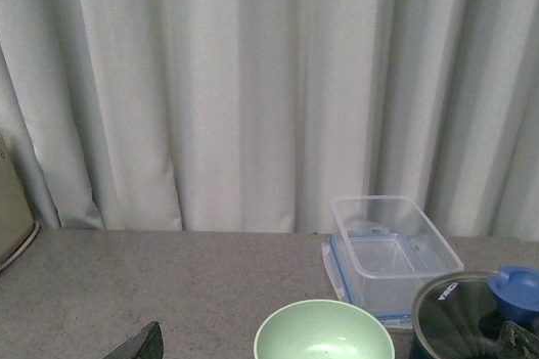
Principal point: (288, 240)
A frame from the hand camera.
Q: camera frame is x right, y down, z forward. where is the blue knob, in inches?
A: (7.9, 1.7, 13.5)
